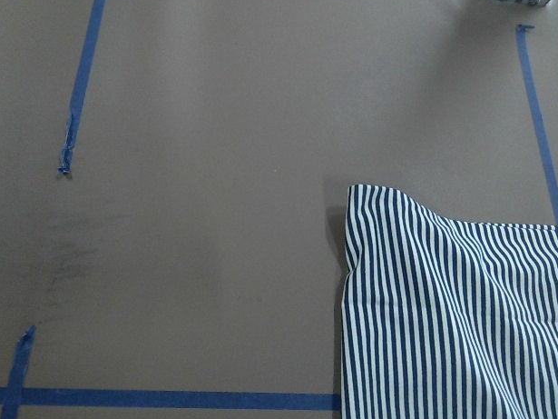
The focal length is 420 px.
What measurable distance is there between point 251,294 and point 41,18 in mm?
291

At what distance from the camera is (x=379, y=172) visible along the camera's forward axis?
34.8 centimetres

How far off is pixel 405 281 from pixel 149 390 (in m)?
0.190

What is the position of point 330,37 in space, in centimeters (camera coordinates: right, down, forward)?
(4.7, -15.7, 38.9)

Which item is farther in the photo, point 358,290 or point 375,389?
point 358,290

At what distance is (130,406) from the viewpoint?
0.264 m

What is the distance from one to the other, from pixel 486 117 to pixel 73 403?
1.287 feet

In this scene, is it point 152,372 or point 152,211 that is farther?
point 152,211

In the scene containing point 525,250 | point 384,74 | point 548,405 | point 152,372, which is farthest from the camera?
point 384,74

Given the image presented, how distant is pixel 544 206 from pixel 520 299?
0.294ft

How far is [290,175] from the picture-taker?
13.19 inches

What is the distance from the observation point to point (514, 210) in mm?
352

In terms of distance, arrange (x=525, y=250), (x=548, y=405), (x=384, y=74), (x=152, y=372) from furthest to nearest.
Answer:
1. (x=384, y=74)
2. (x=525, y=250)
3. (x=548, y=405)
4. (x=152, y=372)

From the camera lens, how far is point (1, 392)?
10.10 inches

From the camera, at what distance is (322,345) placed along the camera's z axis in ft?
0.964

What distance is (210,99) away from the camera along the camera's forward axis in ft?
1.145

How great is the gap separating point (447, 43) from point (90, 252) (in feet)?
1.200

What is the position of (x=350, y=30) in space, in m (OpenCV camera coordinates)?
(0.067, -0.167, 0.395)

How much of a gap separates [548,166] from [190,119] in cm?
31.0

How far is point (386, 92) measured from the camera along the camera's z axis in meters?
0.376

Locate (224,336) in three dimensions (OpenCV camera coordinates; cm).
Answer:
(-3.7, 8.6, 28.6)

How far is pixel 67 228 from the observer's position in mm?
297
